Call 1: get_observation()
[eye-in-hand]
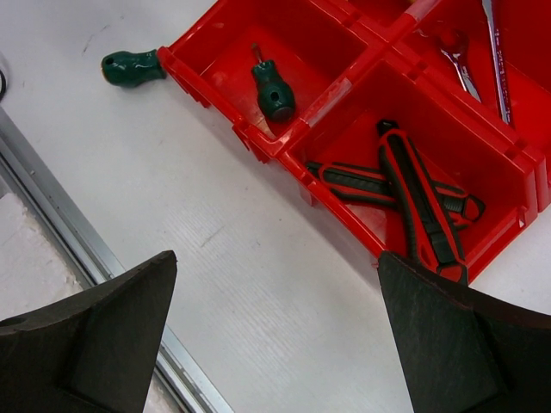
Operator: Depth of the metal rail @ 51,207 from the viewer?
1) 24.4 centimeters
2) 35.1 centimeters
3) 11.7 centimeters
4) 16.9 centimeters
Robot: 2
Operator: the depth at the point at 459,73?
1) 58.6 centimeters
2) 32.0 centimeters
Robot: 2
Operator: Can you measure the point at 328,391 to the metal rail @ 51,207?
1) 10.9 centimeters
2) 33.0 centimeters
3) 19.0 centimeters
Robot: 2
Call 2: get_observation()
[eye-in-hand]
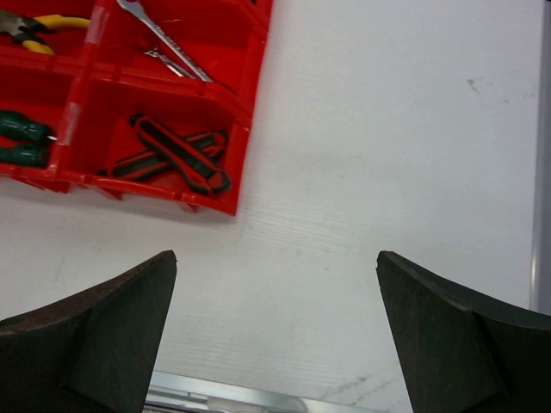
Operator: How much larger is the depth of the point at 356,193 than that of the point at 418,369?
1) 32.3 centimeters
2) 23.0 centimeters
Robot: 1
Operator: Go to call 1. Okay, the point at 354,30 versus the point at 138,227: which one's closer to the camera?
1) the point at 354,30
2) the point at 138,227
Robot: 1
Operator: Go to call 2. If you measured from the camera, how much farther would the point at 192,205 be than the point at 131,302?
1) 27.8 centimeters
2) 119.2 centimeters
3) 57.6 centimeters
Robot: 1
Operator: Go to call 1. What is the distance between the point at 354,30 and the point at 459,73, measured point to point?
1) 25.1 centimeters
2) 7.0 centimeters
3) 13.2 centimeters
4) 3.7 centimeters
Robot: 3
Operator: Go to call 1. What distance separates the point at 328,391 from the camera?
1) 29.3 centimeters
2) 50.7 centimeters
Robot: 1
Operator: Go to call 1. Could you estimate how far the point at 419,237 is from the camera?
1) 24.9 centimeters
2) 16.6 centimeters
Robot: 1
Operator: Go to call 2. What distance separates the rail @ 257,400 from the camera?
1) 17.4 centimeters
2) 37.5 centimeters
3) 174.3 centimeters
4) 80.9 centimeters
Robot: 2
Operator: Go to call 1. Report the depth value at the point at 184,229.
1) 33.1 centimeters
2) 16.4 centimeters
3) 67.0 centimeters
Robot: 1
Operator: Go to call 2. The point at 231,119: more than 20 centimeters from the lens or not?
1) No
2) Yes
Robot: 2
